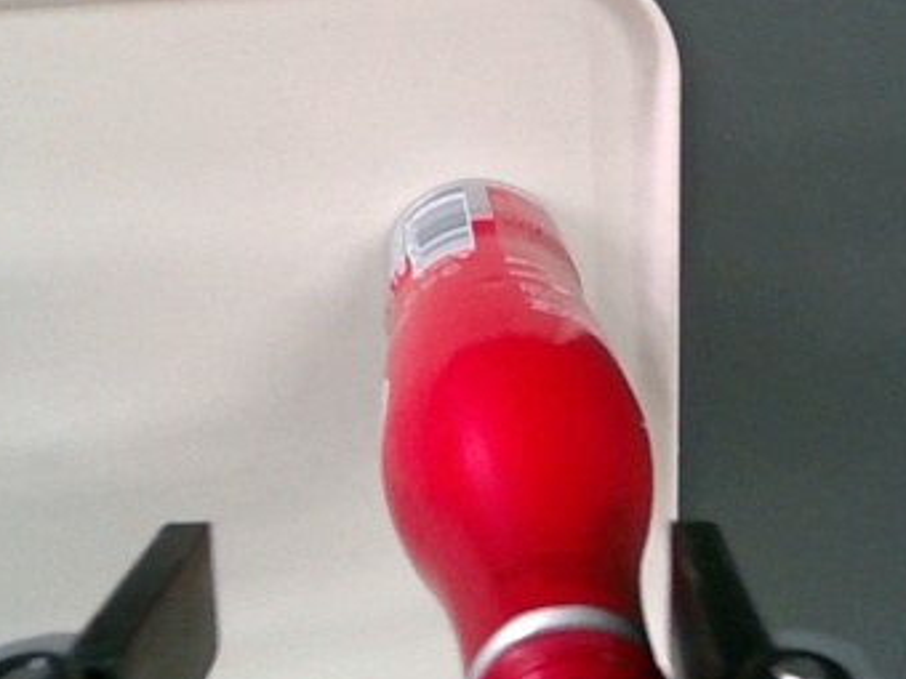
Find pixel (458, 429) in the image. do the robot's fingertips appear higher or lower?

Lower.

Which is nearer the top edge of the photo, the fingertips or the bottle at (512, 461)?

The bottle at (512, 461).

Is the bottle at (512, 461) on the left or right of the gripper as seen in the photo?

Right.

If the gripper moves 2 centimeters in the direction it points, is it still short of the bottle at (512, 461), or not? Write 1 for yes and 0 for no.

0

